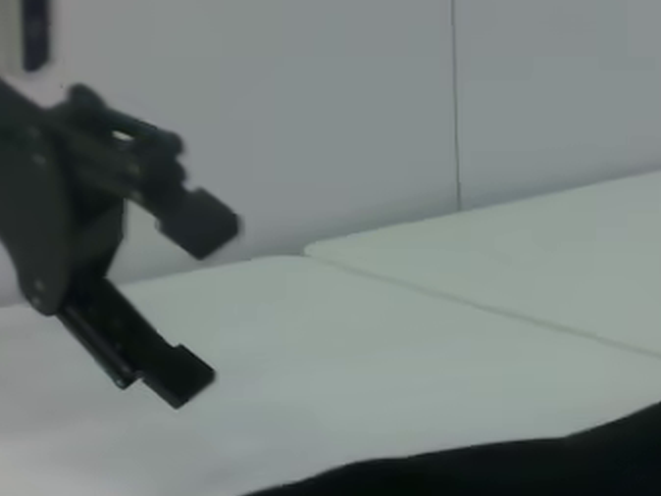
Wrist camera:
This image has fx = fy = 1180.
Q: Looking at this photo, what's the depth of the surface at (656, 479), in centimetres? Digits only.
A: 44.7
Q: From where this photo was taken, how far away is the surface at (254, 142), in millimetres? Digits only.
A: 890
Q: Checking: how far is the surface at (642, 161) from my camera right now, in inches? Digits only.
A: 44.1
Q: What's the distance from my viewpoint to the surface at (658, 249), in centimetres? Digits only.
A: 83.5
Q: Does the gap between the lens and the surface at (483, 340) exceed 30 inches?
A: no
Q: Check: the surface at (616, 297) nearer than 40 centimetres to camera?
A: no
